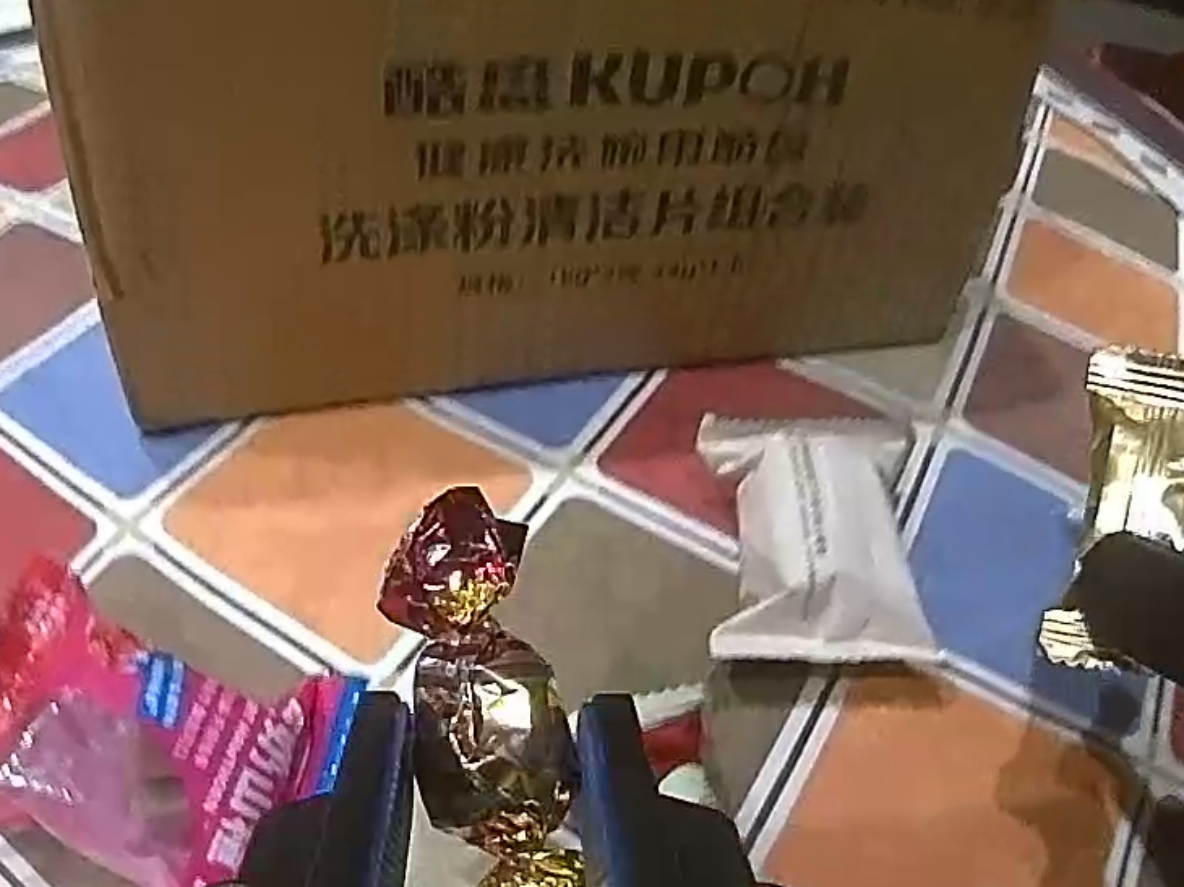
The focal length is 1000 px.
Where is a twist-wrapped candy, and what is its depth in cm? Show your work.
Pixel: (490, 725)
Endpoints: (413, 745), (566, 724)
Apparent span = √((566 − 413)² + (745 − 724)²) = 154 px
True span ≈ 1.8 cm
Depth = focal length × true span / apparent span = 1000 × 1.8 / 154 = 11.7 cm
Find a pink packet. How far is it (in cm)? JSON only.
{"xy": [85, 732], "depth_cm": 15.2}
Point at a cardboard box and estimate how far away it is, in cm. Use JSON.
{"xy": [454, 59], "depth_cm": 18.5}
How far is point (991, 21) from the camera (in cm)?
19.5
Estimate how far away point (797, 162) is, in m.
0.218
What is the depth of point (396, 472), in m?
0.237
